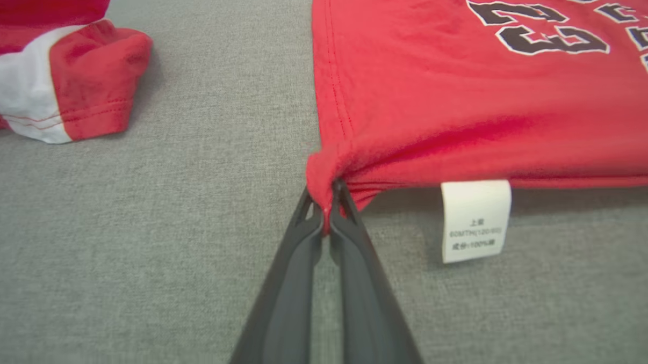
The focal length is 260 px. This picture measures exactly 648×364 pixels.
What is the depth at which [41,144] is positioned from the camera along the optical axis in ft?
0.498

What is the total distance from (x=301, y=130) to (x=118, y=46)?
4.76 inches

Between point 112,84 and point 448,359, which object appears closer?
point 448,359

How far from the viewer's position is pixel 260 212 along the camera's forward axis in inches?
4.95

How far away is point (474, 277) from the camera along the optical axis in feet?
0.365

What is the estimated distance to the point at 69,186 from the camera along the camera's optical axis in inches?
5.30

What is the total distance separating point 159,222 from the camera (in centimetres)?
12.4

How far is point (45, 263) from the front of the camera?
11.6 centimetres

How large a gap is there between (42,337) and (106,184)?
7.2cm

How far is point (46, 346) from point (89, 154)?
0.098 meters

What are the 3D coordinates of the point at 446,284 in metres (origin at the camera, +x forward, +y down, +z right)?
(0.110, 0.042, 0.051)

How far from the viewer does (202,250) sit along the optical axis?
0.118 metres

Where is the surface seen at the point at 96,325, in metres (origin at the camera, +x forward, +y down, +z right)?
(0.105, 0.060, -0.094)

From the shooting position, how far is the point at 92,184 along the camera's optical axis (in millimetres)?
135

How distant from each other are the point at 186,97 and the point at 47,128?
80 millimetres

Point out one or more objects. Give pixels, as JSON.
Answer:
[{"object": "white label", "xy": [475, 221]}]

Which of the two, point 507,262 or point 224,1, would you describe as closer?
point 507,262
